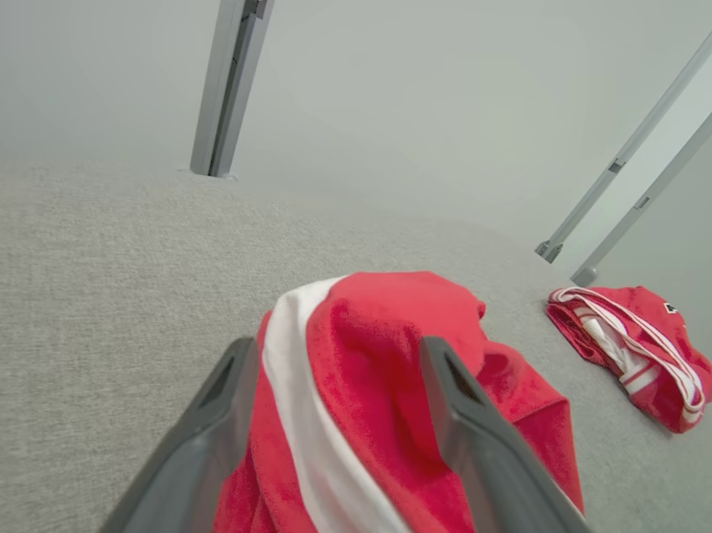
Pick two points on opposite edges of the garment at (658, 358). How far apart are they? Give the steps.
Actual span ≈ 14.0 cm
Edge pixels: (579, 287), (707, 403)
Apparent span = √((707 - 579)² + (403 - 287)²) = 173 px
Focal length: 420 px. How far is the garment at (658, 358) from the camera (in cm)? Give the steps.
Depth = focal length × actual span / apparent span = 420 × 14.0 / 173 = 34.0 cm
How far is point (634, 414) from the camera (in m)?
0.328
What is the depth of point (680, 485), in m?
0.285
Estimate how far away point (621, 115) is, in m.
0.946
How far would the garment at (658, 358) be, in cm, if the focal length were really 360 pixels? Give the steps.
Depth = focal length × actual span / apparent span = 360 × 14.0 / 173 = 29.1 cm
